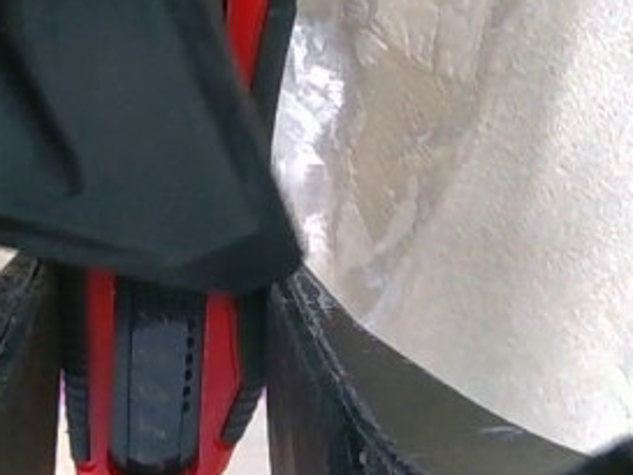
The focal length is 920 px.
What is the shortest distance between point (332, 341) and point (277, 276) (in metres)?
0.022

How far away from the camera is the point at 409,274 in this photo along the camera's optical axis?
0.212 m

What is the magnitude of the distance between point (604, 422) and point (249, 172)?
127 mm

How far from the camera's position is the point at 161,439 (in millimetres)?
149

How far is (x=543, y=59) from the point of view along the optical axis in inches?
7.58

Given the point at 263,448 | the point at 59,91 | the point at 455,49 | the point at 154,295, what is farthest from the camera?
the point at 263,448

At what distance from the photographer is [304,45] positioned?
8.13 inches

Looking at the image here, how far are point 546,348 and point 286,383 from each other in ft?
0.346

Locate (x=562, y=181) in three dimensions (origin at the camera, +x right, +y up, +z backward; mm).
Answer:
(50, 12, -198)

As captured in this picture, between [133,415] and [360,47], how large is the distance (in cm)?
9.9

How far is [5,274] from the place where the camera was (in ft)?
0.405

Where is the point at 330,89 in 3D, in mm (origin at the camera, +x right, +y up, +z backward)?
(3, 34, -207)

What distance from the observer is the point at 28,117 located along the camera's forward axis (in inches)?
3.77

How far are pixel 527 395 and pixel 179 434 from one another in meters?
0.091

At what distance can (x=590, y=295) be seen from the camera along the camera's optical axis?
0.202 metres

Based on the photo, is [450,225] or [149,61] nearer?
[149,61]

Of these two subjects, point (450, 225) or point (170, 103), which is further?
point (450, 225)

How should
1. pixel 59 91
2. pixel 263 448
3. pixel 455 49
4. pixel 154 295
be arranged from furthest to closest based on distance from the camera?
pixel 263 448
pixel 455 49
pixel 154 295
pixel 59 91

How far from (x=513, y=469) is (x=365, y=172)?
0.143 m

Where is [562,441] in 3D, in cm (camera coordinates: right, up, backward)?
(5.2, -4.3, -21.1)

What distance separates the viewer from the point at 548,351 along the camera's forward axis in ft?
0.679

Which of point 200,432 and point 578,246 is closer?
point 200,432

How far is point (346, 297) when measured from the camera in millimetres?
218
